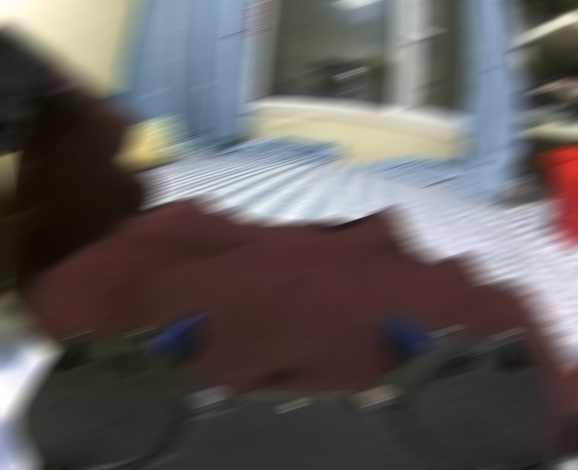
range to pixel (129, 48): 131.1 centimeters
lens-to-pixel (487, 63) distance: 86.4 centimeters
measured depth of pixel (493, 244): 41.7 centimeters
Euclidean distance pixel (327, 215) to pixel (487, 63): 116.6 centimeters
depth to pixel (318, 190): 66.6 centimeters
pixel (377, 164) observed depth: 124.8 centimeters
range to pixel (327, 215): 49.1 centimeters
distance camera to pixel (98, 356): 6.3 centimeters
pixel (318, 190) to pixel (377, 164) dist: 70.9 centimeters
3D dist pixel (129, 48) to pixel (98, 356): 199.7 centimeters
